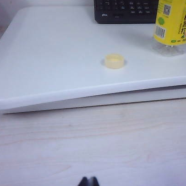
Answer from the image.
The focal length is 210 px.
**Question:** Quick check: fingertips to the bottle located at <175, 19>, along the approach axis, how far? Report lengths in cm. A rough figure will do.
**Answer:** 21 cm more.

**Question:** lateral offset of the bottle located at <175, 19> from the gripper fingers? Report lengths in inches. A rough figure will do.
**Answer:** 5 in right.

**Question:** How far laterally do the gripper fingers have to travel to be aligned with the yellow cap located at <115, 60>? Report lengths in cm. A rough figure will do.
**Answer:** Maybe 2 cm right.

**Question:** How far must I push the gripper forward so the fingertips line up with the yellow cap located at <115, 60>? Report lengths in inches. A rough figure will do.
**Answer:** The yellow cap located at <115, 60> is 7 in ahead.

